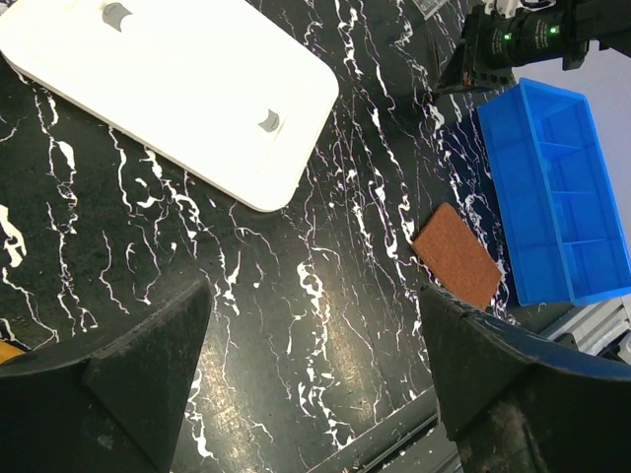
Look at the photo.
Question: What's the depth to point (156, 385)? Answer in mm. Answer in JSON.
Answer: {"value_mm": 101}

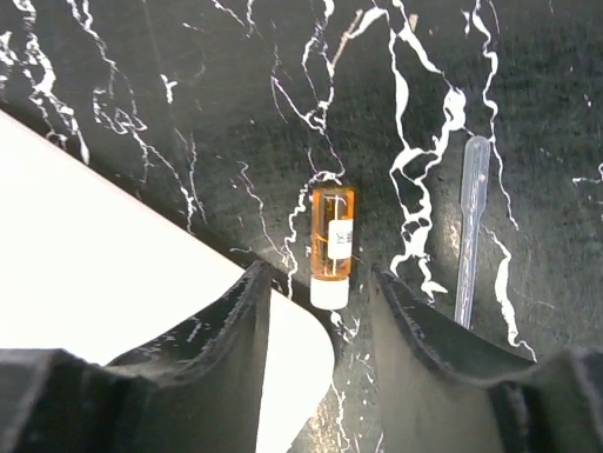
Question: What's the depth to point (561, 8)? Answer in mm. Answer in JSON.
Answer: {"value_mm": 212}

